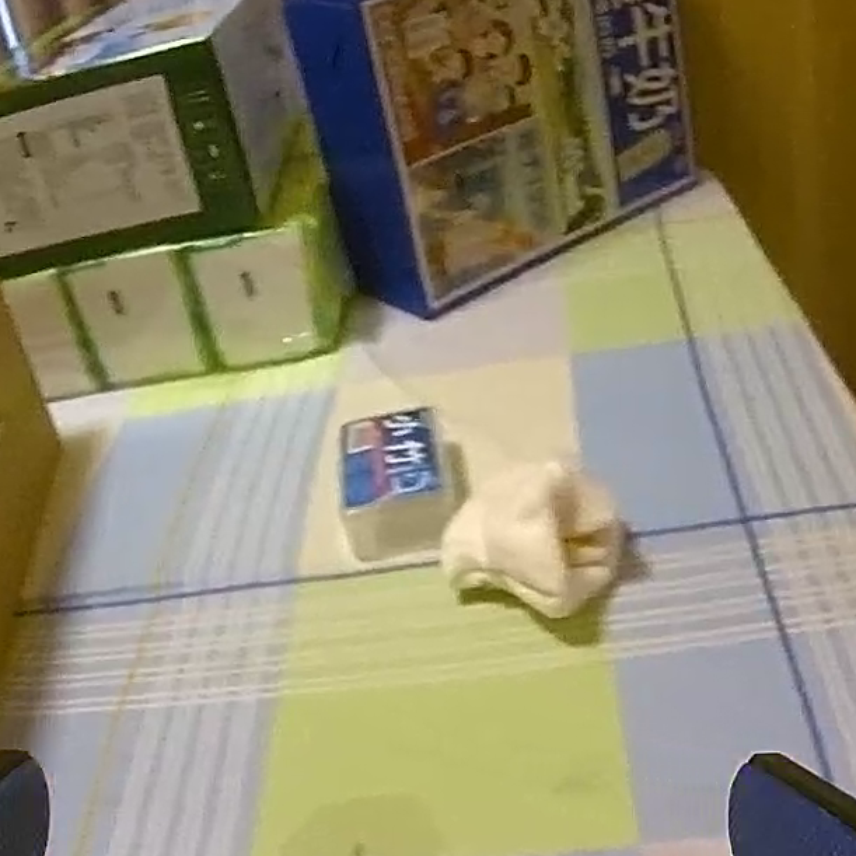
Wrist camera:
Width of the crumpled white cloth please. Round it. Don't use digits.

Eight centimetres.

Work out which of the small blue-labelled pack and the crumpled white cloth is closer to the camera.

The crumpled white cloth.

need distance the crumpled white cloth at pixel (x=534, y=544) to the small blue-labelled pack at pixel (x=394, y=474)
Round it. Don't use digits.

Eleven centimetres.

